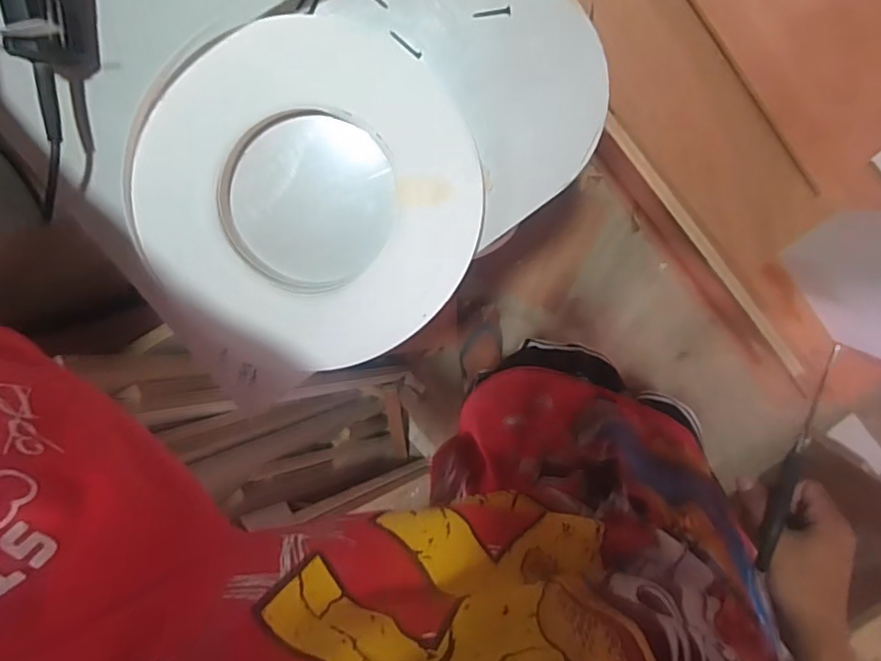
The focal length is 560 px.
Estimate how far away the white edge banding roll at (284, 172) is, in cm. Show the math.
Edges: (313, 14), (313, 372)
Actual span parallel to the image plane ≈ 32.7 cm
Apparent span = 372 - 14 = 358 px
Distance = focal length × actual span / apparent span = 560 × 32.7 / 358 = 51.2 cm
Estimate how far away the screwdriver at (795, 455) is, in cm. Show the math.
Edges: (834, 345), (764, 573)
Actual span parallel to the image plane ≈ 22.0 cm
Apparent span = √((834 - 764)² + (573 - 345)²) = 239 px
Distance = focal length × actual span / apparent span = 560 × 22.0 / 239 = 51.5 cm
